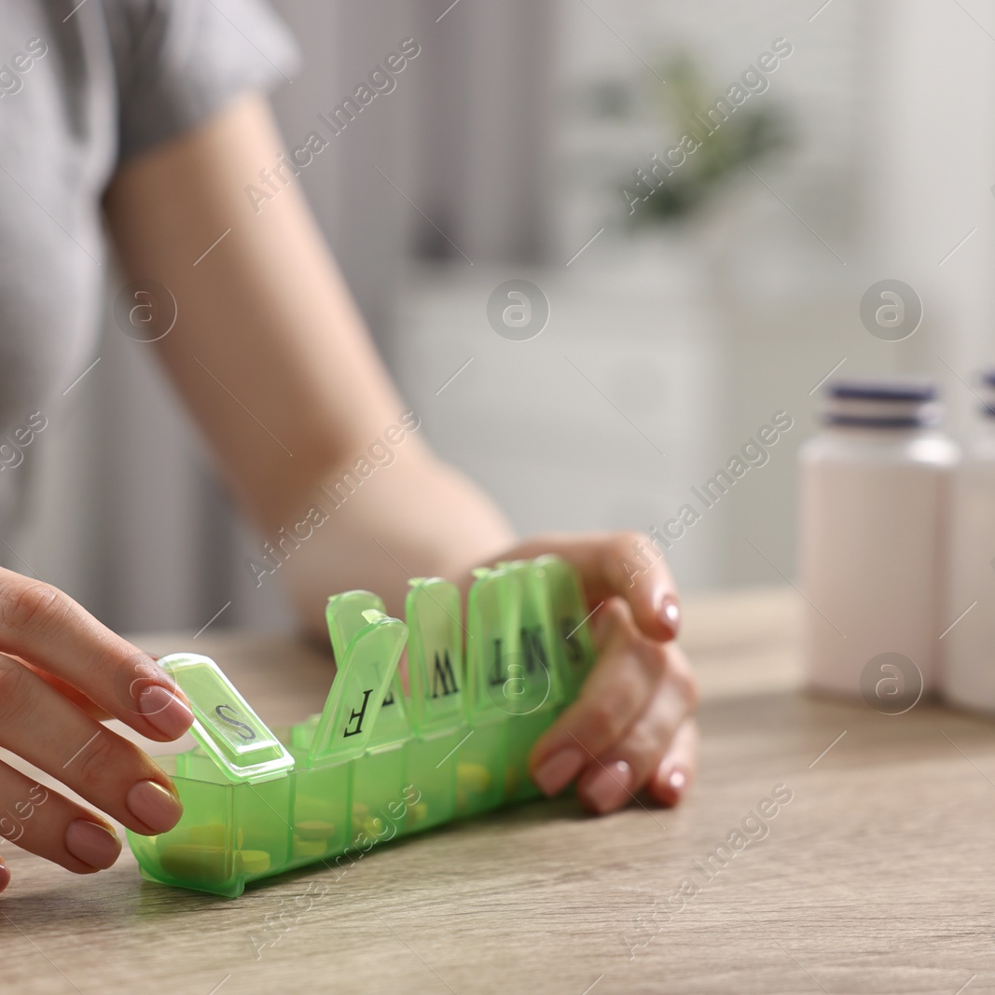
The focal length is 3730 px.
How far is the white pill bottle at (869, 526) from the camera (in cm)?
122.4
